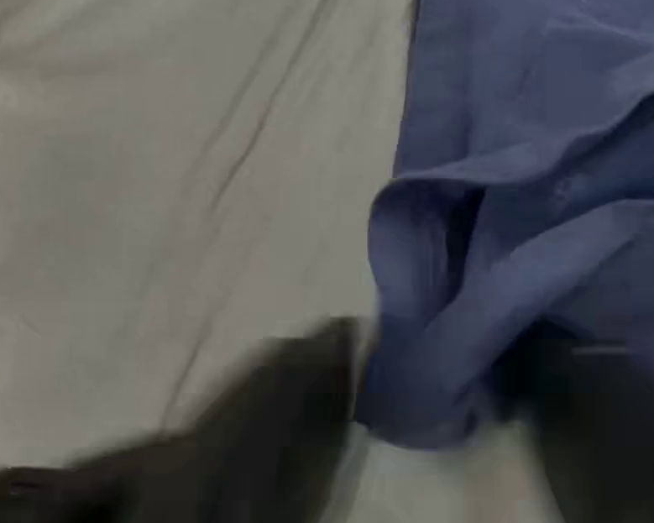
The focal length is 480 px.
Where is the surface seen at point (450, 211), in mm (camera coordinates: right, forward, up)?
(37, 140, 14)

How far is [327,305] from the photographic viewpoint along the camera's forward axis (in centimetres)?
14.3

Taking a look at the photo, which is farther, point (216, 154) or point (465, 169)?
point (216, 154)

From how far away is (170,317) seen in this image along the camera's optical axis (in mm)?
153

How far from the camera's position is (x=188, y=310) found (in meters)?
0.152

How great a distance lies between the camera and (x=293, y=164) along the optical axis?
15.4cm

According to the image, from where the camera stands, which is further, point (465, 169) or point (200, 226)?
point (200, 226)

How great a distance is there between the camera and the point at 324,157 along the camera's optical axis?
6.01 inches

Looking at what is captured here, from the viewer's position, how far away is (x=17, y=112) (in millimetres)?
192

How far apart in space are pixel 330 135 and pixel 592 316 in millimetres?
107

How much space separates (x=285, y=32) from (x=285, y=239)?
0.081 metres

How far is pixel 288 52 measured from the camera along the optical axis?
0.540 feet

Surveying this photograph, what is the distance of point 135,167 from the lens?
16.8 cm

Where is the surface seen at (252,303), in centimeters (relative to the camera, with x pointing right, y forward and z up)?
(-2.3, 14.8, -1.3)

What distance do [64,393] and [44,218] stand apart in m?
0.066

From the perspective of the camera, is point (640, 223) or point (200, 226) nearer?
point (640, 223)

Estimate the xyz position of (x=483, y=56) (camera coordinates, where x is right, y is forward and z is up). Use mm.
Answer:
(53, 147, 70)

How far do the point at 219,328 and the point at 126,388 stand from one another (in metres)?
0.041

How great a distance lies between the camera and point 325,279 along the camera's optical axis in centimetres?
14.4

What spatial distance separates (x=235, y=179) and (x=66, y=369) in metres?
0.093
